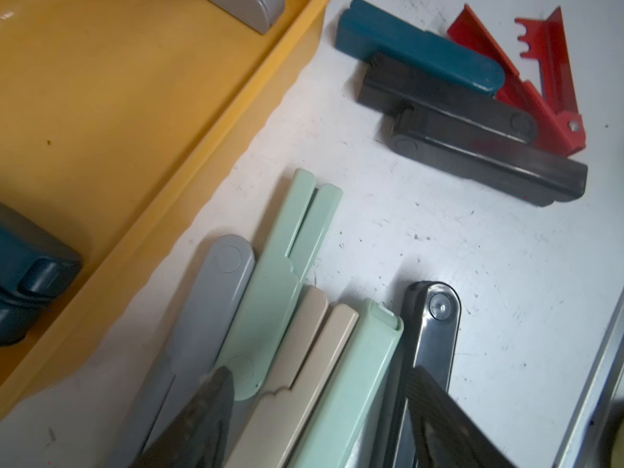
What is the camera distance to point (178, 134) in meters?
0.208

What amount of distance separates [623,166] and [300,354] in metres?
0.320

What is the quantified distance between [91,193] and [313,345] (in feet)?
0.625

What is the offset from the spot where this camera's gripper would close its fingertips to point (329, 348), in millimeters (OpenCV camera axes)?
(8, 17, 67)

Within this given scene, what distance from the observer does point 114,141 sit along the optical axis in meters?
0.204

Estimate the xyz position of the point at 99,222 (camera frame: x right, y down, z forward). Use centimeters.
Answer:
(-15.3, -0.8, 19.4)

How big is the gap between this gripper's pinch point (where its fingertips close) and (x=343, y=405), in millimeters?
75

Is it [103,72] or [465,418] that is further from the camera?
[103,72]

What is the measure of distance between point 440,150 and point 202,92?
0.635ft

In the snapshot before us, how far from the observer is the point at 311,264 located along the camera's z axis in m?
0.178

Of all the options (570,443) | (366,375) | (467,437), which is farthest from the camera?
(570,443)

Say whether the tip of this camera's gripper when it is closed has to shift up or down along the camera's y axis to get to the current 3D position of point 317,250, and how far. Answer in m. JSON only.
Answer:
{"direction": "up", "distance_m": 0.038}

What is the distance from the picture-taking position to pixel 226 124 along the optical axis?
0.139m

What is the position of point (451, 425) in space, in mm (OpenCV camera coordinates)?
(35, 45, 66)

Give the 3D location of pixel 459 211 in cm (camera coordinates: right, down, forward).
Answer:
(12.1, -1.8, 21.2)

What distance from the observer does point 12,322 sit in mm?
158

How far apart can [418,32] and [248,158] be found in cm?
17.0

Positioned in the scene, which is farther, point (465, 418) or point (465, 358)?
point (465, 358)

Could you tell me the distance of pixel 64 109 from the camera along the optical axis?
207 millimetres

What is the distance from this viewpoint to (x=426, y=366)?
16.5cm

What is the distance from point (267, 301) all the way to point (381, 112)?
0.563 feet

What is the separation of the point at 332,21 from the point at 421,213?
18.4cm

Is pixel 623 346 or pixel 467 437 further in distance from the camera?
pixel 623 346

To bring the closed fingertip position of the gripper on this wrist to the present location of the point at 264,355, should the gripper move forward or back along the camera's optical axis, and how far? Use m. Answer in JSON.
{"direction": "forward", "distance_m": 0.065}

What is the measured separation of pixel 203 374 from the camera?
0.159 metres

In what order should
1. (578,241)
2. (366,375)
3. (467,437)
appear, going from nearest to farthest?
(467,437) → (366,375) → (578,241)

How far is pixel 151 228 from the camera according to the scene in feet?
0.421
